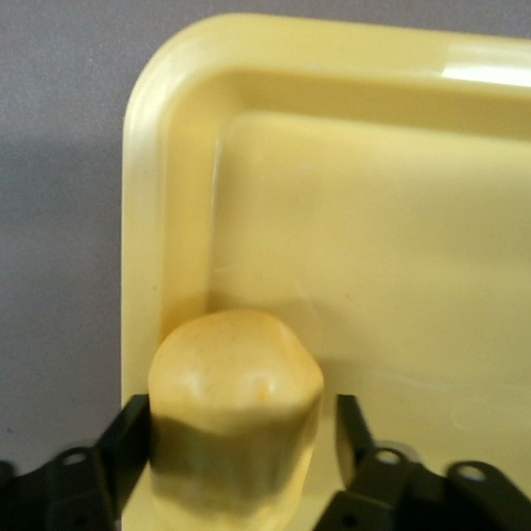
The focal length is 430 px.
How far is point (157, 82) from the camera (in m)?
0.147
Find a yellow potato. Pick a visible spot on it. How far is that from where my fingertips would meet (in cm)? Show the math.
Where the fingertips would meet: at (244, 432), depth ~ 16.4 cm
Yellow potato: at (235, 372), depth ~ 13.6 cm
Ahead = object depth - fingertip depth = 13.6 - 16.4 = -2.8 cm
Right of the fingertips ~ -0.1 cm
Down from the fingertips ~ -3.0 cm
Straight-line distance = sqrt(ahead**2 + right**2 + down**2) = sqrt((-2.8)**2 + (-0.1)**2 + (-3.0)**2) = 4.1 cm
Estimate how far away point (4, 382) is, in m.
0.206
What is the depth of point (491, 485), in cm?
10.0
